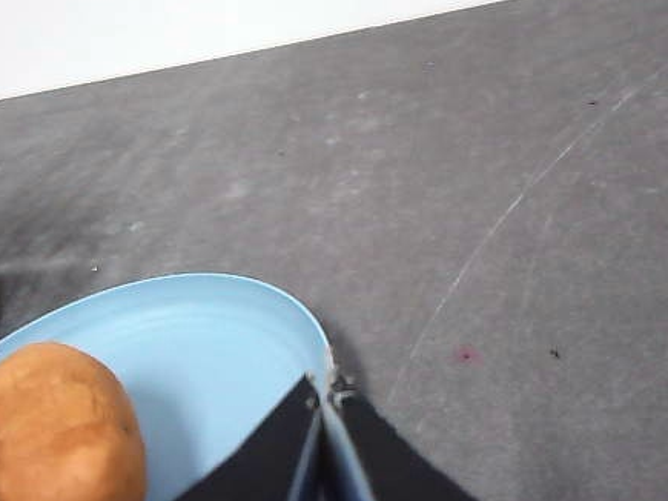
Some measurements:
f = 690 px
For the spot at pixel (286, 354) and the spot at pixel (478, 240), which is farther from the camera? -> spot at pixel (478, 240)
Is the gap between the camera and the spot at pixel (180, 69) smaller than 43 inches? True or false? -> True.
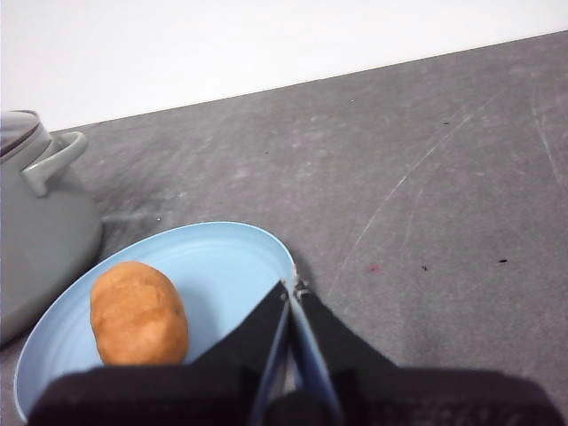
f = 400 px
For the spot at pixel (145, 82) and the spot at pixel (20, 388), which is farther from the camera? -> spot at pixel (145, 82)
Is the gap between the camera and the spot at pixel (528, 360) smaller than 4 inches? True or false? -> False.
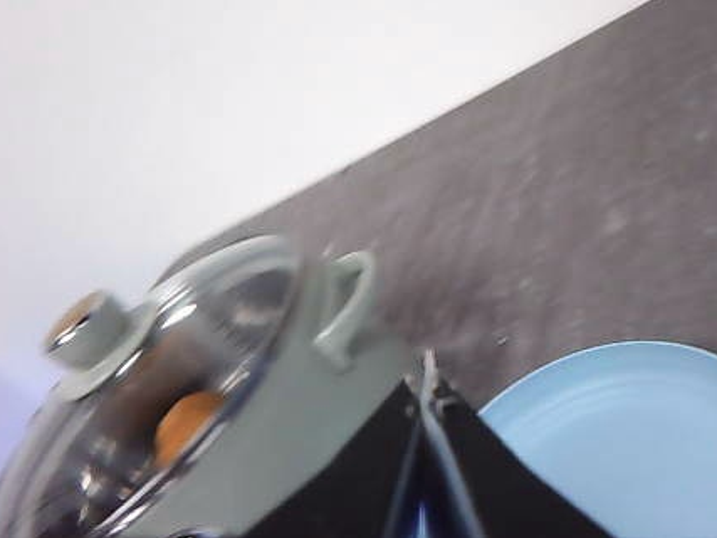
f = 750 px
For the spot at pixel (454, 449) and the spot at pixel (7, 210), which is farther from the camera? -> spot at pixel (7, 210)
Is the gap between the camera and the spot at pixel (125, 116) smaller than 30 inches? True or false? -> False.
